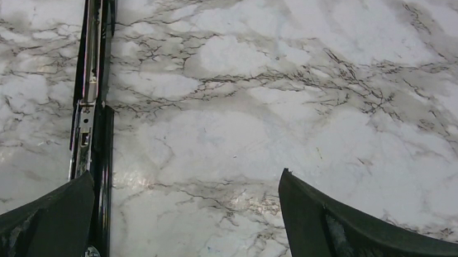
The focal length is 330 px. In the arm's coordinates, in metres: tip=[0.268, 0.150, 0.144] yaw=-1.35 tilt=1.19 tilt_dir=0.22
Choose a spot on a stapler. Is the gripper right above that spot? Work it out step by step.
Stapler: at (89, 107)
Spot straight below the gripper: (192, 213)
Error right in the image ≈ -0.085 m
Error up in the image ≈ 0.084 m
Image right, in the arm's axes = (cos(yaw), sin(yaw)) = (cos(-1.35), sin(-1.35)) = (0.219, -0.976)
Image up, in the arm's axes = (-sin(yaw), cos(yaw)) = (0.976, 0.219)
Move = error right * image right + error up * image up = -0.085 * (0.219, -0.976) + 0.084 * (0.976, 0.219) = (0.063, 0.101) m
New position = tip + move = (0.268, 0.150) + (0.063, 0.101) = (0.331, 0.251) m
Length of the move = sqrt(0.063^2 + 0.101^2) = 0.119 m
Lined up (within 0.02 m)? 0.119 >= 0.02, so no
